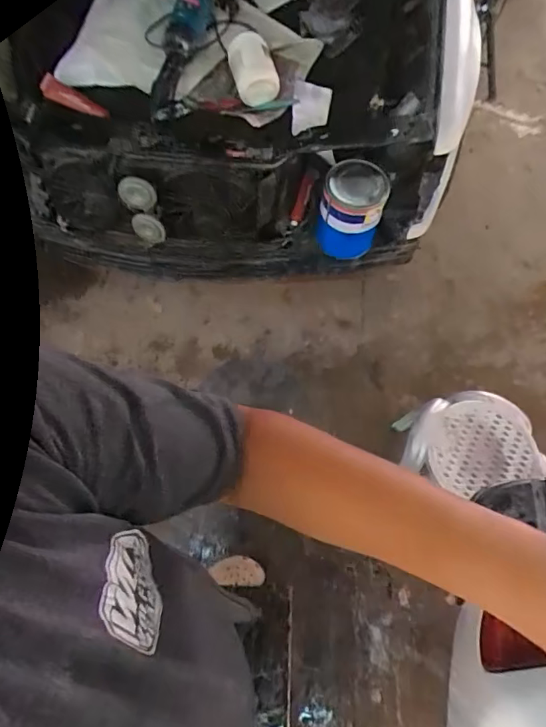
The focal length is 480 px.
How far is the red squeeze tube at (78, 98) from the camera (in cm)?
118.7
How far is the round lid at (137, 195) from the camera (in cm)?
124.1
